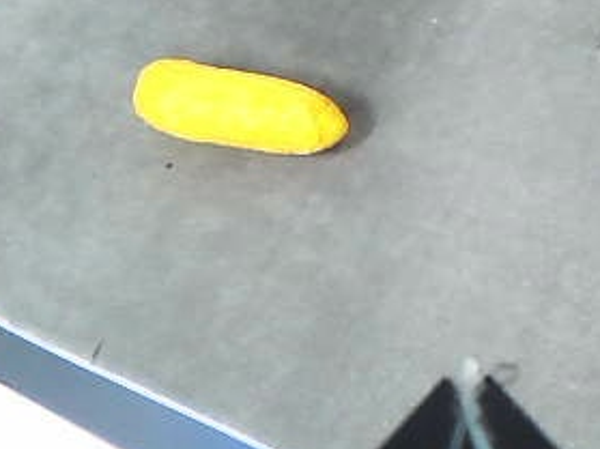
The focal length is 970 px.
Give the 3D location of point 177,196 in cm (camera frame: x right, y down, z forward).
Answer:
(-6.8, -1.6, 57.3)

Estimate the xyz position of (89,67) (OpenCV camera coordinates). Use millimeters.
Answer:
(-131, -100, 650)

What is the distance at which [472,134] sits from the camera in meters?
0.50

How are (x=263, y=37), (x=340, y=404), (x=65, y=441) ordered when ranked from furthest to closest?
1. (x=263, y=37)
2. (x=65, y=441)
3. (x=340, y=404)

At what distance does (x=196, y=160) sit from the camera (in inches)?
22.75

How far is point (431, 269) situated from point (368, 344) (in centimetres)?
4.8

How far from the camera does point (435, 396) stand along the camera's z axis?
0.12 m

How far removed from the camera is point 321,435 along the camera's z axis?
0.47m

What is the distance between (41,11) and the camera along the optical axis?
2.274ft

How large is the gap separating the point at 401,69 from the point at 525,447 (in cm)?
44.7

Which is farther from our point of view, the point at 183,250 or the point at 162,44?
the point at 162,44

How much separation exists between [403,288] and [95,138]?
238mm

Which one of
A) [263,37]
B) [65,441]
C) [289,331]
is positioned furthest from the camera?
[263,37]

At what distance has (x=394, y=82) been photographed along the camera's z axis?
536mm

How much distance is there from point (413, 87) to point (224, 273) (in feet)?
0.47

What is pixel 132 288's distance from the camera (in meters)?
0.56

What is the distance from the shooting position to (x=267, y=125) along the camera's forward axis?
0.52 meters

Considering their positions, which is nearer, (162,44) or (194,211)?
(194,211)

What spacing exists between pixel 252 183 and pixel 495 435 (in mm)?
449

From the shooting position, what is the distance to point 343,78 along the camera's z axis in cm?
55.4

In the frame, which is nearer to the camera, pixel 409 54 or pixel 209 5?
pixel 409 54

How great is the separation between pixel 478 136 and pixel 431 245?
6.4cm

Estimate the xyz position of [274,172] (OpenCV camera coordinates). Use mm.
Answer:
(-14, -29, 548)
